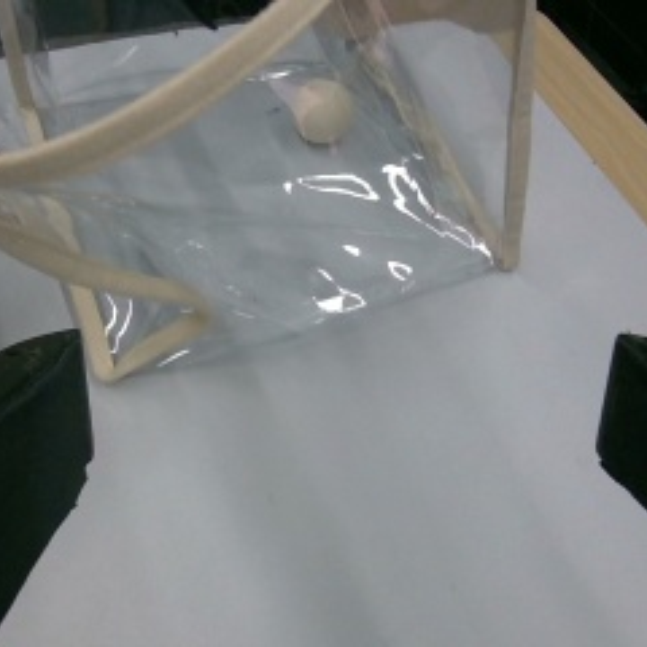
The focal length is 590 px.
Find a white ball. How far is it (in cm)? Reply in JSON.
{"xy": [322, 101], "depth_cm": 40.8}
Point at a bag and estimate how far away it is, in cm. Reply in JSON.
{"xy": [243, 160], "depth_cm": 37.6}
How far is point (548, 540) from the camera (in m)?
0.277
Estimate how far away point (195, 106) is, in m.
0.143
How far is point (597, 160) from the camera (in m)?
0.437
